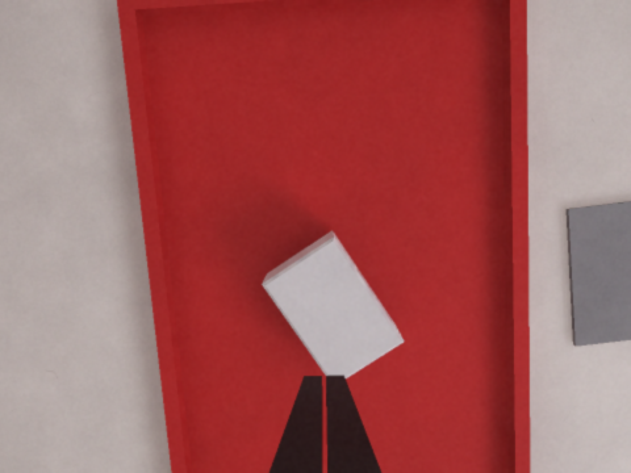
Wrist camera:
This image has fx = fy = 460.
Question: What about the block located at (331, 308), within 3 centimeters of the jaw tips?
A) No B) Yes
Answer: A

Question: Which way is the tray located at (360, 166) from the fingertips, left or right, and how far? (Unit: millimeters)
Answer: right 17 millimeters

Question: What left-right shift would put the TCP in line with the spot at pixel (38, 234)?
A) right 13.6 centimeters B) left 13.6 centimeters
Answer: B

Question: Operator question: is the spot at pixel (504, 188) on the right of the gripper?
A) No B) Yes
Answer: B

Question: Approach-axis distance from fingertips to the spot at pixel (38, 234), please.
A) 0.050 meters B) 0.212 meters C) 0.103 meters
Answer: C

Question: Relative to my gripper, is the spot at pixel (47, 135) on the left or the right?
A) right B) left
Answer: B

